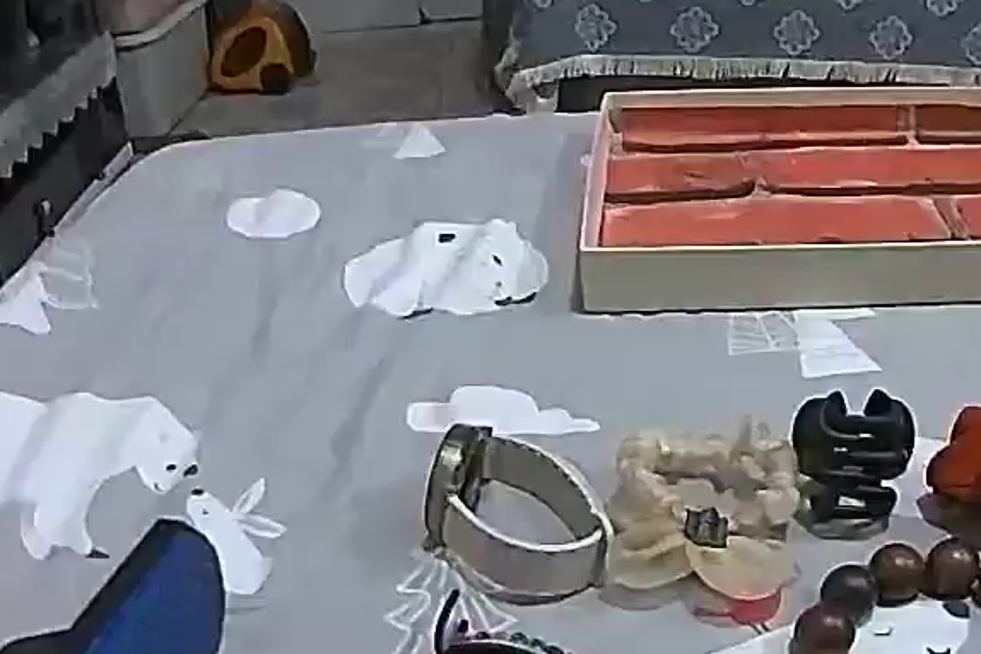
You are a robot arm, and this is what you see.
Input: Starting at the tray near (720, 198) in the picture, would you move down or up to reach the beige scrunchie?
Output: down
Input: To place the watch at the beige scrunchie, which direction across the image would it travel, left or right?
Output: right
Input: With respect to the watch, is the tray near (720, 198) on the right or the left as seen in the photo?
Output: right
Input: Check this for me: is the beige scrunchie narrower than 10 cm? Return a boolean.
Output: true
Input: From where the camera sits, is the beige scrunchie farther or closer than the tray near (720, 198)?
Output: closer
